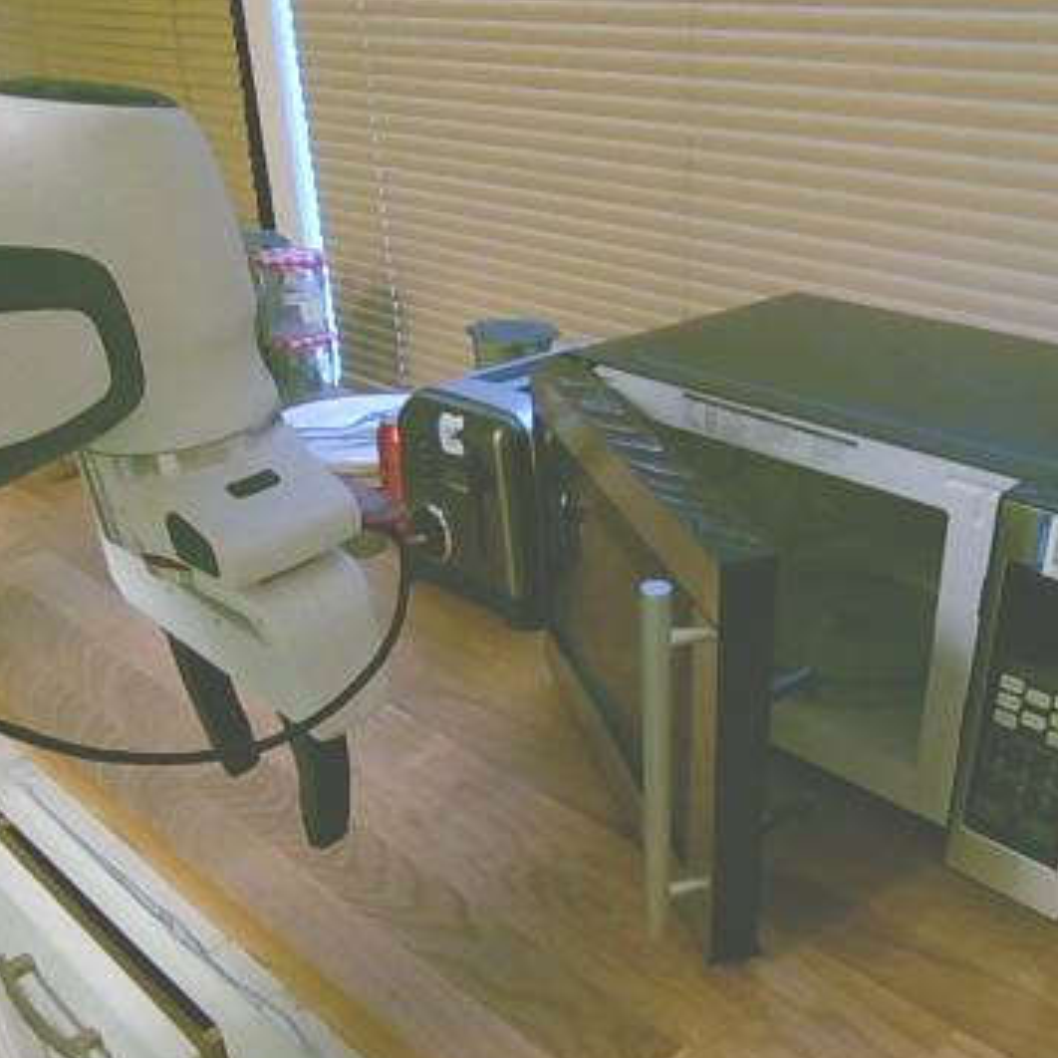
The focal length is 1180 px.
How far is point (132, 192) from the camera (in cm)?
42.1
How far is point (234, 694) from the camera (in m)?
0.627
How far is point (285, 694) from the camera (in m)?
0.510
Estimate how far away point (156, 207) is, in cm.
42.8
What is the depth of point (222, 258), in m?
0.454
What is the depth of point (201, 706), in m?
0.624
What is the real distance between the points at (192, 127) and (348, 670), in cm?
21.7
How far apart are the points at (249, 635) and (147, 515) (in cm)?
6.5
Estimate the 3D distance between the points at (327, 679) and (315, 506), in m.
0.072
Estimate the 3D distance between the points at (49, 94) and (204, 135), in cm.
5.6
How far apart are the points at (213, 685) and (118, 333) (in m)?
0.237
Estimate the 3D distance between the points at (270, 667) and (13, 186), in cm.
20.3
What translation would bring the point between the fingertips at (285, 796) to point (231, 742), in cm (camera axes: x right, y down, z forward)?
-3.2, -2.8, 1.1
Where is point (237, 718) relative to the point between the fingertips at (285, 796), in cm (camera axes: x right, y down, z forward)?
-2.8, -4.1, 0.8
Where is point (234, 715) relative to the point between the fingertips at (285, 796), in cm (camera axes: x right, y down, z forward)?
-2.9, -4.3, 0.6
